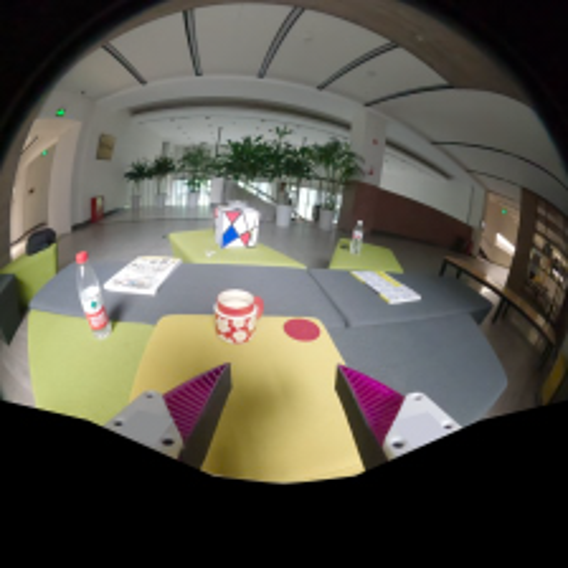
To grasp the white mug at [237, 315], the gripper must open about 9.5 centimeters.
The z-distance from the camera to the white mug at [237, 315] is 42.9 centimeters.
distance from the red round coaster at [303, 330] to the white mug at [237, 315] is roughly 18.0 centimeters
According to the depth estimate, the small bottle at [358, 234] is 142.4 centimeters from the camera.
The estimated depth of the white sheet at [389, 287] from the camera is 95.2 centimeters.
